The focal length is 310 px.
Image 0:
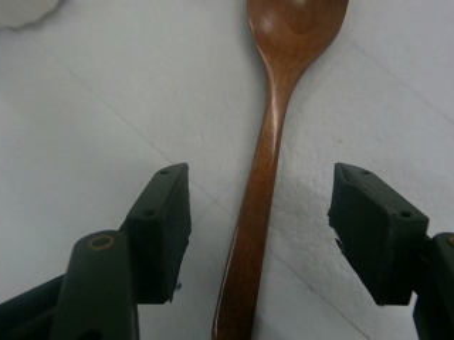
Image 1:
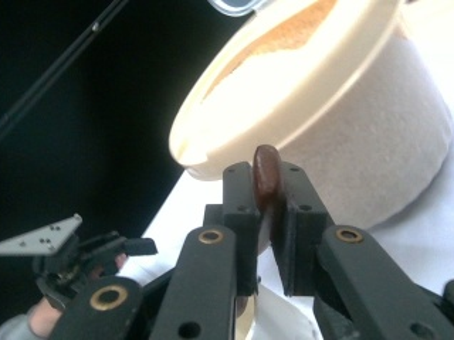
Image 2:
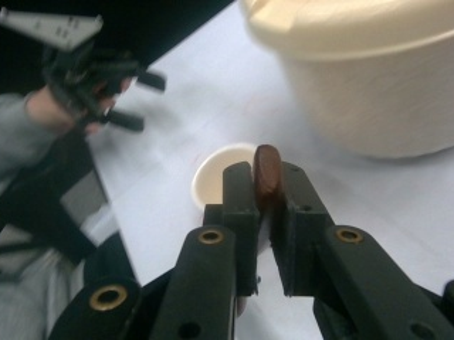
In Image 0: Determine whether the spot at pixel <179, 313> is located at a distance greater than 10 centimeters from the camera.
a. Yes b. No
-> a. Yes
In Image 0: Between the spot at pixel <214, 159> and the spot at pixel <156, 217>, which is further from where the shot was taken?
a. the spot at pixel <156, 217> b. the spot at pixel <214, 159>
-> b. the spot at pixel <214, 159>
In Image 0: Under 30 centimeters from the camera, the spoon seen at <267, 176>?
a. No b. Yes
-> b. Yes
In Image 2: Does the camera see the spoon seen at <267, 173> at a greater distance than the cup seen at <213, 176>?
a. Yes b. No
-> b. No
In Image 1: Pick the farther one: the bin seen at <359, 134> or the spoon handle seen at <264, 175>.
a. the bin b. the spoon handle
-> a. the bin
